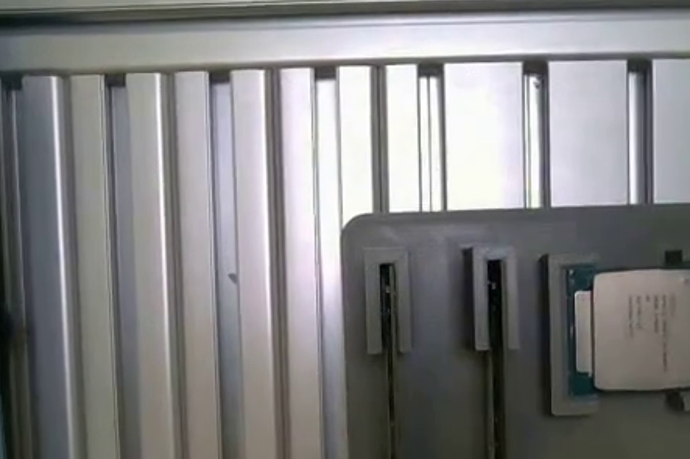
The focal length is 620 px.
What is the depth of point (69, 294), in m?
0.237
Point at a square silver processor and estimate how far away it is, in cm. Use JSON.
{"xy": [648, 338], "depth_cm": 21.3}
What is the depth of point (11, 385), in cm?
23.7
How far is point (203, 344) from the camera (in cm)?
23.7
